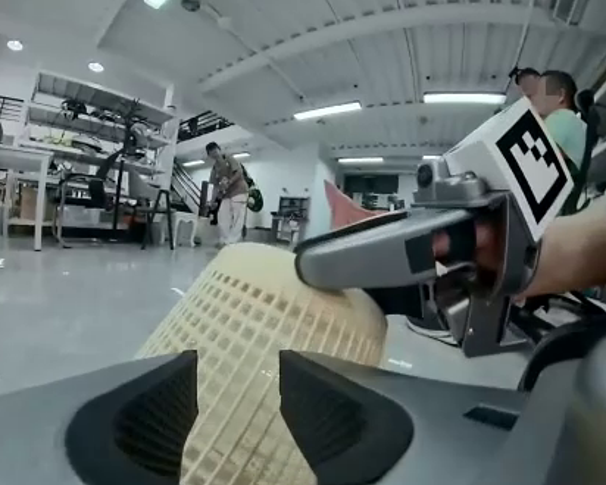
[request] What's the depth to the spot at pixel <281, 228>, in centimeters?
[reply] Approximately 582.1 centimeters.
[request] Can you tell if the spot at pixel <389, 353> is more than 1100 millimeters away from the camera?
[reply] Nope.
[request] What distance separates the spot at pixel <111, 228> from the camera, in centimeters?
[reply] The camera is 199.5 centimeters from the spot at pixel <111, 228>.
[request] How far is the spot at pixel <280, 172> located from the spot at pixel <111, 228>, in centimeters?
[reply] It comes to 429.5 centimeters.
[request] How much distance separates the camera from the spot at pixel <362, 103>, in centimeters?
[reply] Roughly 387.2 centimeters from the viewpoint.
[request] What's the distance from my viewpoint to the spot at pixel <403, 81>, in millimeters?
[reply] Looks like 3074 millimeters.
